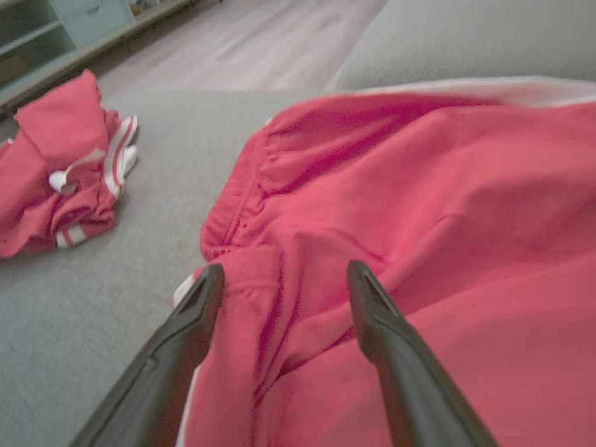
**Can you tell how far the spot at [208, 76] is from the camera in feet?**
4.9 ft.

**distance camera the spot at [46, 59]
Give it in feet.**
5.7 ft.

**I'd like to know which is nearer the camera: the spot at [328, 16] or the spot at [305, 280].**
The spot at [305, 280].

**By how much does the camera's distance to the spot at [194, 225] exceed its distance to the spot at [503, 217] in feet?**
0.2 ft.

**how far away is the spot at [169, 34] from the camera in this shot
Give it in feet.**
7.3 ft.

